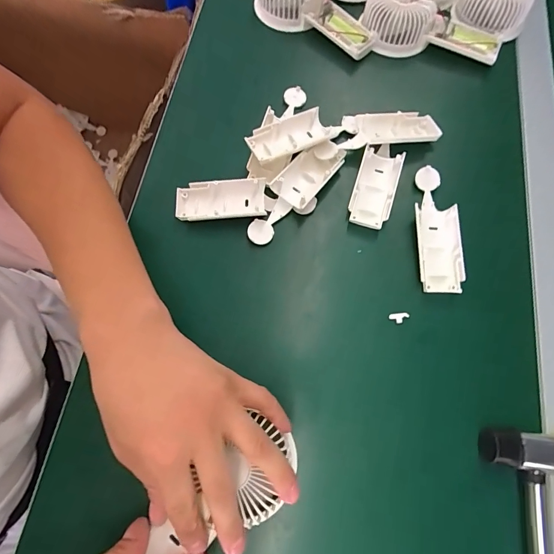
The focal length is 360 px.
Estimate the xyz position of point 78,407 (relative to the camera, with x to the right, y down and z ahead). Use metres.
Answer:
(-0.178, 0.118, 0.330)

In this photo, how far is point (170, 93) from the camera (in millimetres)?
523

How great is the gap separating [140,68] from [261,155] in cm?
46.1

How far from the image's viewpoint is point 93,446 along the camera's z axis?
1.063ft

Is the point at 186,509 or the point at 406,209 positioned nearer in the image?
the point at 186,509

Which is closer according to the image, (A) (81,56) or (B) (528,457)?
(B) (528,457)

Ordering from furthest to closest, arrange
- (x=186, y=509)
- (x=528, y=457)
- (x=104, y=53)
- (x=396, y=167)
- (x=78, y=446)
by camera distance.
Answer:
(x=104, y=53) > (x=396, y=167) > (x=78, y=446) > (x=528, y=457) > (x=186, y=509)

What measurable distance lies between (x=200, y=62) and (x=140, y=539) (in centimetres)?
53.5

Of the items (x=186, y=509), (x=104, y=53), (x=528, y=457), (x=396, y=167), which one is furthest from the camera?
(x=104, y=53)

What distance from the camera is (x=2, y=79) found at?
0.950 feet

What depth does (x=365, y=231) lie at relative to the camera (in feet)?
1.171

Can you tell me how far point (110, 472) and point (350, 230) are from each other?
31.2 cm

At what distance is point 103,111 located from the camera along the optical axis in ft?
2.480

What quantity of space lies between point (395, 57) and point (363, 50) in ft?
0.149

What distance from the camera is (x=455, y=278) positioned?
0.331m

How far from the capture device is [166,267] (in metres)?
0.375

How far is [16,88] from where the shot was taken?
29.5 cm

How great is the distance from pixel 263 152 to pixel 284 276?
121 mm

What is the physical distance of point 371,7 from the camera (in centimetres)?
42.0

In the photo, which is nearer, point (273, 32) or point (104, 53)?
point (273, 32)

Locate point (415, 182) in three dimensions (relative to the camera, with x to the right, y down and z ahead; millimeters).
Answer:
(141, -96, 369)

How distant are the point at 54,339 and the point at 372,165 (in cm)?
36.3

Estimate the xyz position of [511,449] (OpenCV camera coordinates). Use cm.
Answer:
(17.6, 13.0, 26.4)
